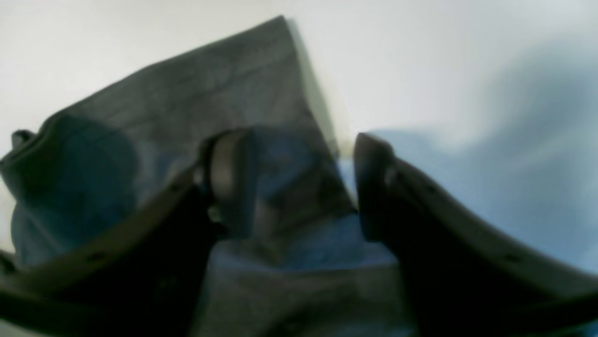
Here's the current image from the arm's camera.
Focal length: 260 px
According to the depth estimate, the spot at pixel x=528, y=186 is 0.13 m from the camera.
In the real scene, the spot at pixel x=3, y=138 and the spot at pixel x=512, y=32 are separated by 0.25 m, point to point.
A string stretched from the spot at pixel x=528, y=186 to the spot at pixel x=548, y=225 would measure 0.03 m.
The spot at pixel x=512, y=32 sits 0.11 m from the camera.
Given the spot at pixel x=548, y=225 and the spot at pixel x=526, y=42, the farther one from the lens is the spot at pixel x=548, y=225.
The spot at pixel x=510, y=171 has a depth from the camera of 0.13 m.
